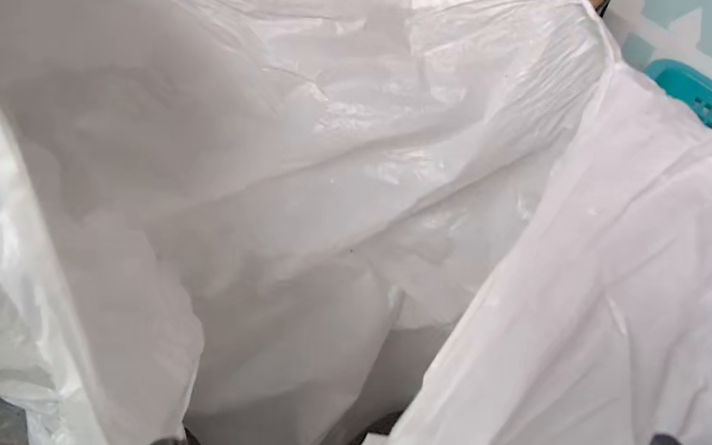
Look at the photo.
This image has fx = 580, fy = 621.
the point at (407, 68) camera distance (centimeters) = 19.0
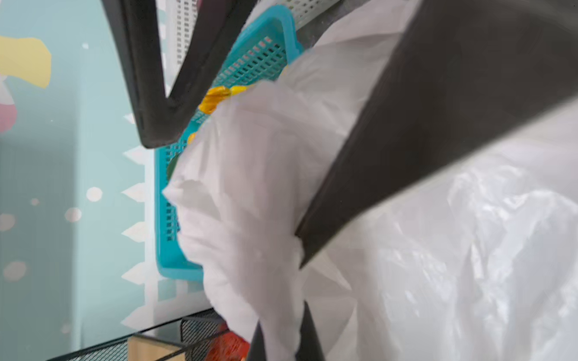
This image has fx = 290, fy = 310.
the point at (129, 197) camera distance (centimeters) = 47.5
